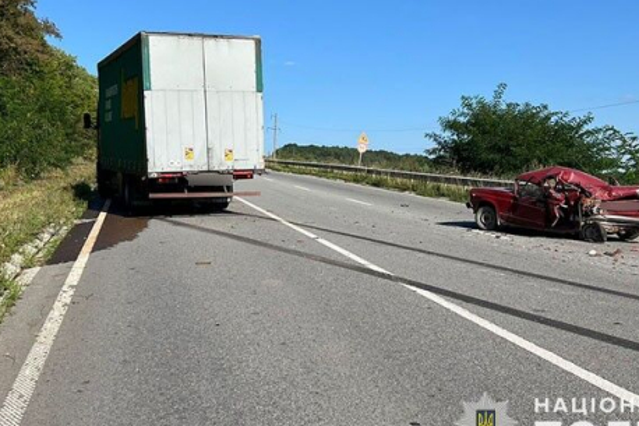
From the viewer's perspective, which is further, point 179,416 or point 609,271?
point 609,271

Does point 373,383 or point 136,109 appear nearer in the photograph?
point 373,383

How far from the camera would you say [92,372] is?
5.29m

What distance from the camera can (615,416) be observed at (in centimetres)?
433

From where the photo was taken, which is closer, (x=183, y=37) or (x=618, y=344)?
(x=618, y=344)

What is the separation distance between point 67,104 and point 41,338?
28.4 metres

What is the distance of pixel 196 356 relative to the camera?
5.58 metres

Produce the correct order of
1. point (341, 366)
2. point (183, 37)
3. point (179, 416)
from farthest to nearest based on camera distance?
point (183, 37) → point (341, 366) → point (179, 416)

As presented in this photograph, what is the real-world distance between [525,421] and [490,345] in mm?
1532

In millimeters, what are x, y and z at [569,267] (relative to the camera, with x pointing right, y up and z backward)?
(3512, -761, -9759)

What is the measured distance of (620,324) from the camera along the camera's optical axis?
6504mm

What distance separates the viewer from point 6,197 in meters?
17.7

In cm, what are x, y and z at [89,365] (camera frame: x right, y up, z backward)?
(-178, -118, -545)

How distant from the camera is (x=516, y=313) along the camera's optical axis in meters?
6.89

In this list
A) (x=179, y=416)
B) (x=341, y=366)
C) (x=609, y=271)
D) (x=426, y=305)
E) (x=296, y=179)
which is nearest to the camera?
(x=179, y=416)

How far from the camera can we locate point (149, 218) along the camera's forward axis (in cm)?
1599

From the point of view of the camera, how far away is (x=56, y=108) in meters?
28.5

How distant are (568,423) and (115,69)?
622 inches

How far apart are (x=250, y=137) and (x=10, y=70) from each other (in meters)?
29.6

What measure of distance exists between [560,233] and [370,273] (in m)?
6.16

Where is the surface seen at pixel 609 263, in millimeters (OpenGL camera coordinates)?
(4295, -743, -10318)

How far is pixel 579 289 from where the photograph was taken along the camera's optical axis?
26.7ft

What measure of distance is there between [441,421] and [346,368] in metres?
1.13
